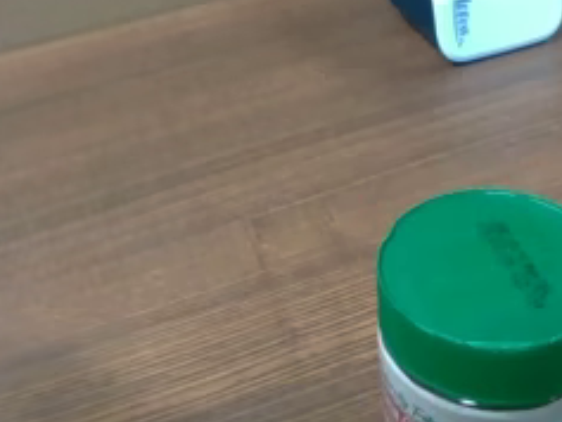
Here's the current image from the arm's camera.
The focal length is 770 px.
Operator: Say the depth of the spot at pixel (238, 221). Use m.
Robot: about 0.382 m
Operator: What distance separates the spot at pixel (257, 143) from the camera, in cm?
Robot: about 43.5 cm
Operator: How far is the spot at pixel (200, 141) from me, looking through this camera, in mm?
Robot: about 446 mm
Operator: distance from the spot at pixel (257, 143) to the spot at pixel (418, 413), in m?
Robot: about 0.239 m
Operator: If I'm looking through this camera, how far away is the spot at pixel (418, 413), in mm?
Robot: about 222 mm
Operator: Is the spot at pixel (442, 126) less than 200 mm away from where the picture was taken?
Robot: no
